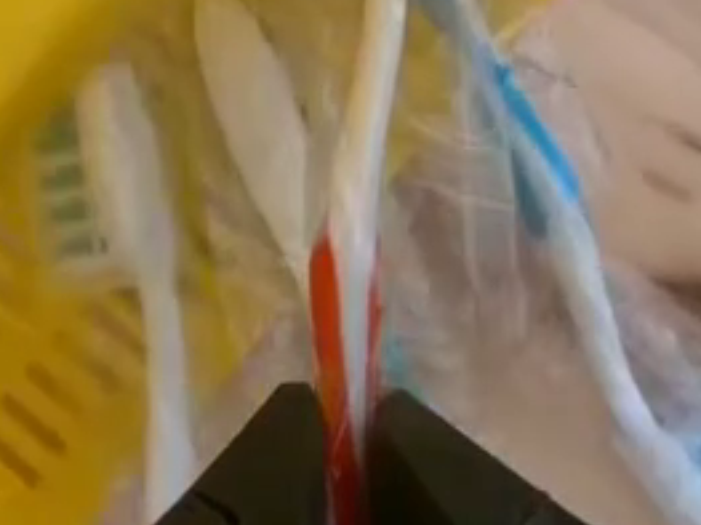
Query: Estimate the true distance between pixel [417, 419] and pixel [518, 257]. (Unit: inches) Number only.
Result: 2.5
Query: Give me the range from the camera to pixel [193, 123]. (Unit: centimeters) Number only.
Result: 13.3
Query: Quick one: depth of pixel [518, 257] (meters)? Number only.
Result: 0.152
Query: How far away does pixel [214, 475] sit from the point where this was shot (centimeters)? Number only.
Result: 7.8
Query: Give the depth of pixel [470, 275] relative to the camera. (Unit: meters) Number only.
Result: 0.152
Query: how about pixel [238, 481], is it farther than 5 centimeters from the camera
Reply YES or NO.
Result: YES
